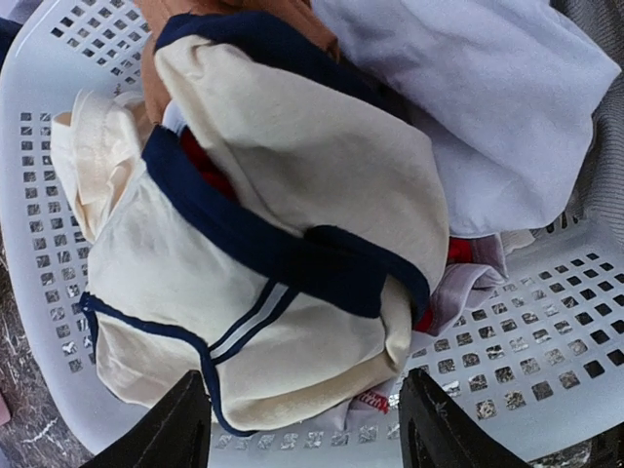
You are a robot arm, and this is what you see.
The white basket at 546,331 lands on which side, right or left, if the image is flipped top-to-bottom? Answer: right
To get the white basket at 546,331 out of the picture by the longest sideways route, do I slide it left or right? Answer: left
